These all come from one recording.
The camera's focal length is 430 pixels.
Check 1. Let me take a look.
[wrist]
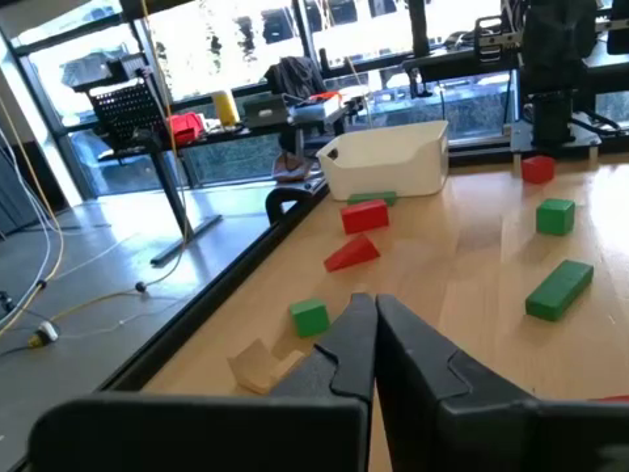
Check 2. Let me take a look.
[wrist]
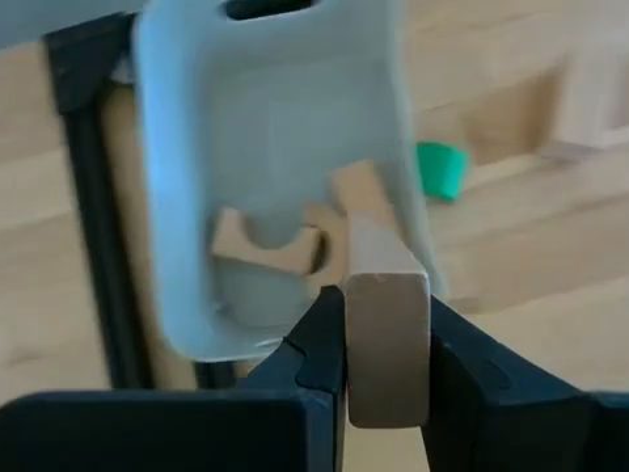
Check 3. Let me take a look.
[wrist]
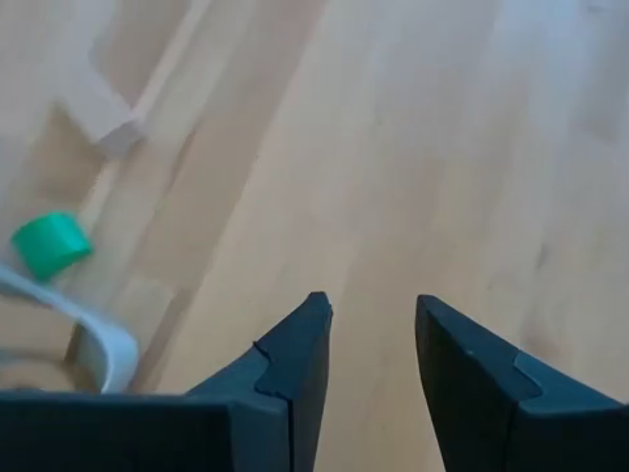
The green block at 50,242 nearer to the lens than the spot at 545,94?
Yep.

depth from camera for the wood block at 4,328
0.26 meters.

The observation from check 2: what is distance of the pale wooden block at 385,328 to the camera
0.08 meters.

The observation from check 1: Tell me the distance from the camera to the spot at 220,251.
3.02 meters.

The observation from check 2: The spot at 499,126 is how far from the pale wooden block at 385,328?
0.25 meters.

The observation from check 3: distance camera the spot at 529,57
0.37 meters.

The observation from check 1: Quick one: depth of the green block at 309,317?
0.39 meters.

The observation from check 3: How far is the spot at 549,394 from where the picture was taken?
0.06 meters.

